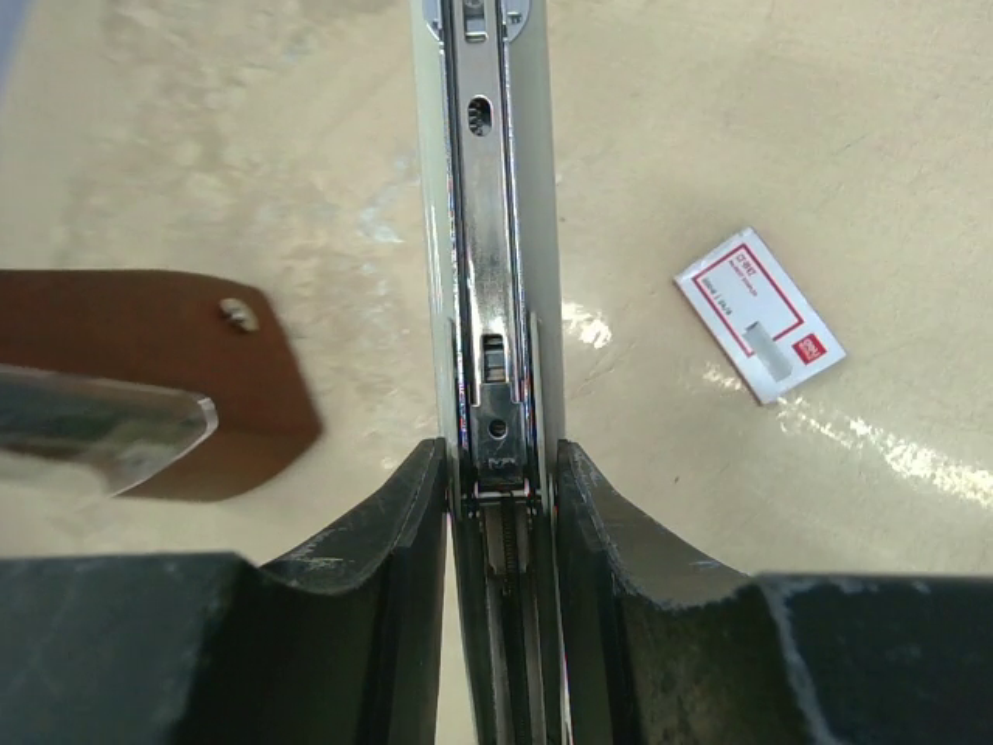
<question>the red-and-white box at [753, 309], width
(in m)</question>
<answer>About 0.038 meters across.</answer>
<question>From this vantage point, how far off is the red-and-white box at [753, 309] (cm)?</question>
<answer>Its depth is about 26.0 centimeters.</answer>
